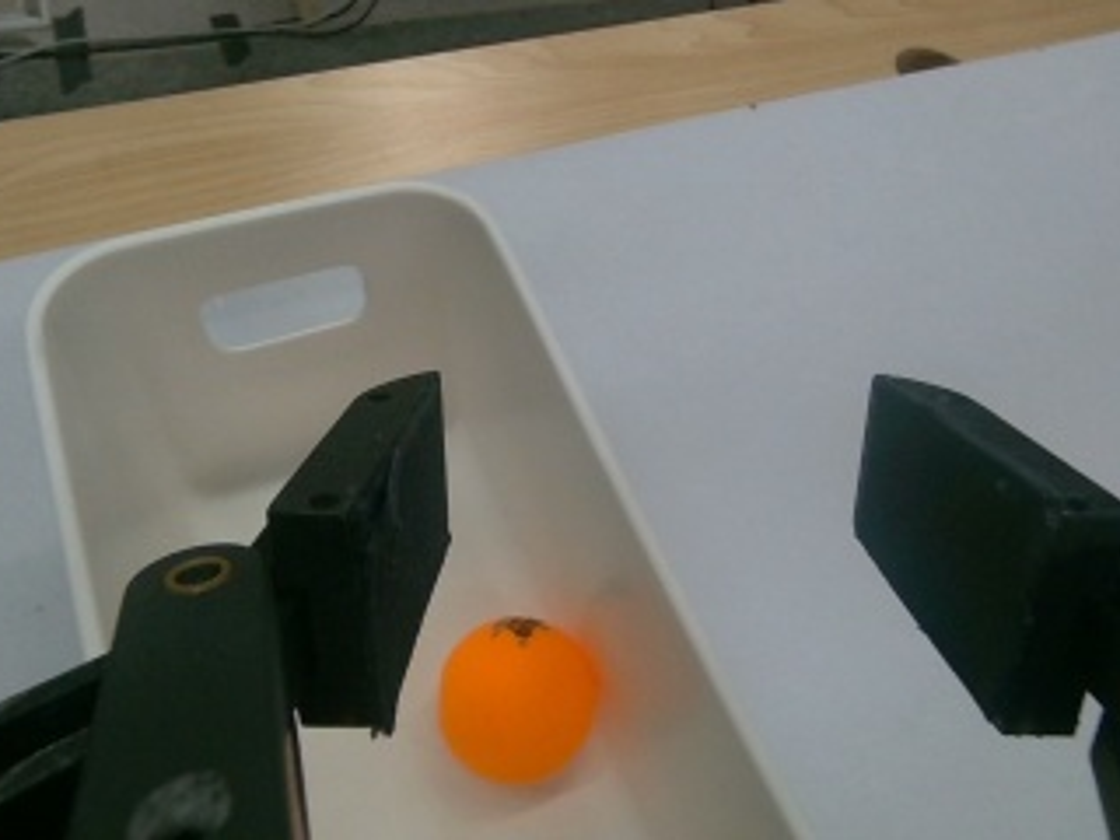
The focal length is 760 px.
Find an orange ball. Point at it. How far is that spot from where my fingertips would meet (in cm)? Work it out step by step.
Where the fingertips would meet: at (645, 433), depth: about 11.2 cm
Orange ball: at (519, 691), depth: about 19.5 cm
Forward = object depth - fingertip depth = 19.5 - 11.2 = 8.3 cm
Right of the fingertips: about -2.5 cm
Down from the fingertips: about 6.8 cm
Straight-line distance = sqrt(forward^2 + right^2 + down^2) = sqrt(8.3^2 + (-2.5)^2 + 6.8^2) = 11.0 cm
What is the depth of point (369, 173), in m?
0.347
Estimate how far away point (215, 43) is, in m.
1.433
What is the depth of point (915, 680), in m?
0.238
